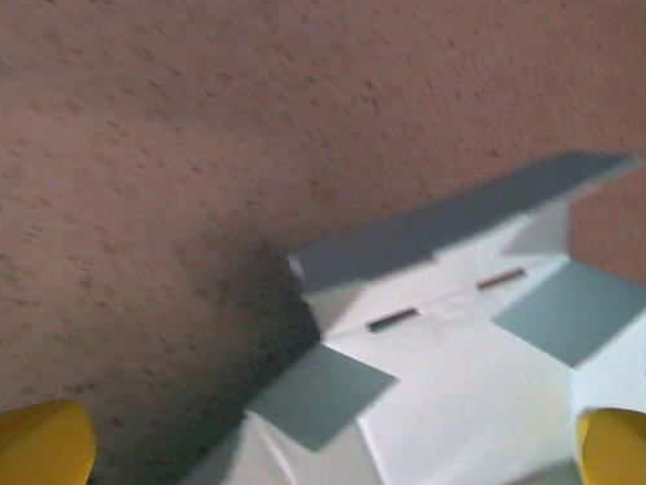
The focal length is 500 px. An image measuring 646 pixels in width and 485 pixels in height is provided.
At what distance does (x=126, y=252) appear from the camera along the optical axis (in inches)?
7.65

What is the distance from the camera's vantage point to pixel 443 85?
0.30 meters

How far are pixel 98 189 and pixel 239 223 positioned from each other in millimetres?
59

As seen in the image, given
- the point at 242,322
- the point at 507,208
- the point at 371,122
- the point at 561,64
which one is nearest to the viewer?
the point at 507,208

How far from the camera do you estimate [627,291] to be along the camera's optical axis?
16.9 centimetres

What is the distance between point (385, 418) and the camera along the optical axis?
0.730 ft

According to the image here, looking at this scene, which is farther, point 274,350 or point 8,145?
point 274,350

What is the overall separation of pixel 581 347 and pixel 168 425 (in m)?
0.16

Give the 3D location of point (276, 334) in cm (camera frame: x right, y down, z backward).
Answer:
(-2.1, 4.2, -23.1)

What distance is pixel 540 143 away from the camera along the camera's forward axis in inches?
14.21

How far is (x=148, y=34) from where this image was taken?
20.2cm

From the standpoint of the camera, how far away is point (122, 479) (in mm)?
190

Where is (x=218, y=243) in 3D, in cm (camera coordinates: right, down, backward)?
(-4.5, 0.0, -21.6)

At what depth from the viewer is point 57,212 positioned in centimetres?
18.1

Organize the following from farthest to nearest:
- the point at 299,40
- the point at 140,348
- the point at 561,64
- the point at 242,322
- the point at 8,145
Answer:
the point at 561,64
the point at 299,40
the point at 242,322
the point at 140,348
the point at 8,145

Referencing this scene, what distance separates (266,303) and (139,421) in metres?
0.07

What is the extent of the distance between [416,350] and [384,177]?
0.342 feet

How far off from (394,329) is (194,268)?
8.6 cm

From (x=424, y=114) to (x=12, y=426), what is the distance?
0.855 feet

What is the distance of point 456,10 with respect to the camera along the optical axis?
0.31 metres

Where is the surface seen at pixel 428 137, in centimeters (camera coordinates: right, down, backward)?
(6.2, -6.1, -29.4)

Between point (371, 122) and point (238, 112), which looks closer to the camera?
point (238, 112)
